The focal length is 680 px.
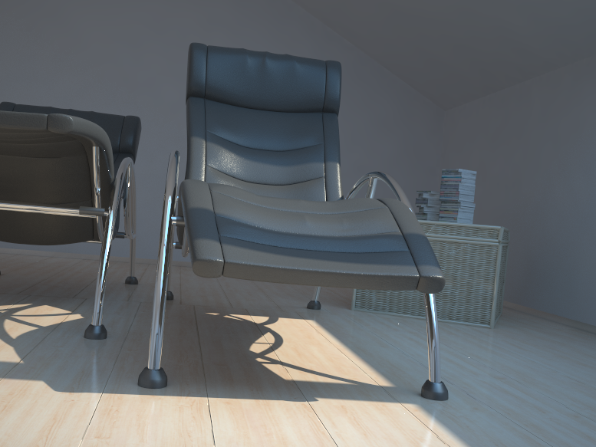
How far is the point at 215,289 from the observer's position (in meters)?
4.06

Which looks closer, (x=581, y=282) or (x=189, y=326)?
(x=189, y=326)

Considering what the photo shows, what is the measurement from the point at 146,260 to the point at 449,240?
2.86 metres

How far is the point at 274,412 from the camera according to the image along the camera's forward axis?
1569 millimetres

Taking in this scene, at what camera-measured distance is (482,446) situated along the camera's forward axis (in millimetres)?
1448

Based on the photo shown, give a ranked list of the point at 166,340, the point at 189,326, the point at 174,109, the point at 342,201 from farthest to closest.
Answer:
the point at 174,109
the point at 189,326
the point at 166,340
the point at 342,201

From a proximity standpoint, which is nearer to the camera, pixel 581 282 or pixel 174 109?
pixel 581 282

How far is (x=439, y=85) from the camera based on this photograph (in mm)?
5459

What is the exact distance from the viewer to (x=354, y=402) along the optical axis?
1720mm

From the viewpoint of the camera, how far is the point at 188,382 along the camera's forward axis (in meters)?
1.78

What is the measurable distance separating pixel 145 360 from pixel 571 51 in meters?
3.08

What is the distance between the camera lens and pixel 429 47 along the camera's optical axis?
16.2 ft

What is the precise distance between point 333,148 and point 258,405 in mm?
1672

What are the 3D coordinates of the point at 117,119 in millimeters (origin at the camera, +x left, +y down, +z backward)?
(979, -561, -3720)

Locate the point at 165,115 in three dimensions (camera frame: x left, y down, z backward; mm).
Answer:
(1065, -867, -5499)

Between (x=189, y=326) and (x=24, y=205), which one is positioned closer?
(x=24, y=205)

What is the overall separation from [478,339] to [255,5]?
3657mm

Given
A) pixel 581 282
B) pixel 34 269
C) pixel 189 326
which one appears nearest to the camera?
pixel 189 326

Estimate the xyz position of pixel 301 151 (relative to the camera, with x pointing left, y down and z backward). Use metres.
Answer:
(-0.01, -0.32, -3.07)

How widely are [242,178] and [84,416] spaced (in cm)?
165

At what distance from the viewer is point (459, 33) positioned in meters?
4.47

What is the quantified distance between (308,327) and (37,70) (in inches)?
140

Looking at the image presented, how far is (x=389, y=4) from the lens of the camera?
470 centimetres
